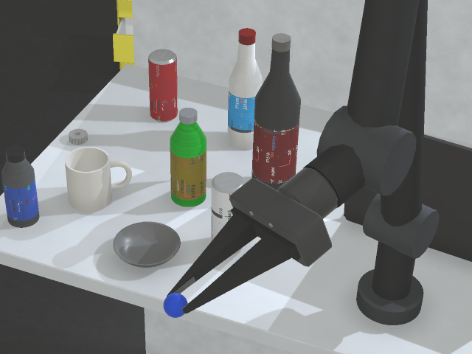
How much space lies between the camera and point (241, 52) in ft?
5.919

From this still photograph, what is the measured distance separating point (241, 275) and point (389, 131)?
0.226 metres

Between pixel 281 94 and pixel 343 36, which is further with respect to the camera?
pixel 343 36

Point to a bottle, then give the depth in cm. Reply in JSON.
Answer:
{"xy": [243, 93], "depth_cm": 183.3}

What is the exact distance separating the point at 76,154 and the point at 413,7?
0.800m

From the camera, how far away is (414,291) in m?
1.564

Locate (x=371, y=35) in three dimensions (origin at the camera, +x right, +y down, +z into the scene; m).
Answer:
(0.147, -0.154, 1.122)

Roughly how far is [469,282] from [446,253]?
0.071 meters

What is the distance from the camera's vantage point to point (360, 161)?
3.648ft

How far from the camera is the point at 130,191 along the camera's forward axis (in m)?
1.802

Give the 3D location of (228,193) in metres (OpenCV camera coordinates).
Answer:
(-0.012, 0.026, 1.594)

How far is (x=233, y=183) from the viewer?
1.606 m

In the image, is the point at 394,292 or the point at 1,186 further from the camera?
the point at 1,186

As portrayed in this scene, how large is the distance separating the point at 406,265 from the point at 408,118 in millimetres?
290

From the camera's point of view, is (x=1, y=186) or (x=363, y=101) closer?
(x=363, y=101)

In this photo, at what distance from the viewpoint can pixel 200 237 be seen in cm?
170.7

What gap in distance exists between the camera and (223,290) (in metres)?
1.053

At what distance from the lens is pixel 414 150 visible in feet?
3.772
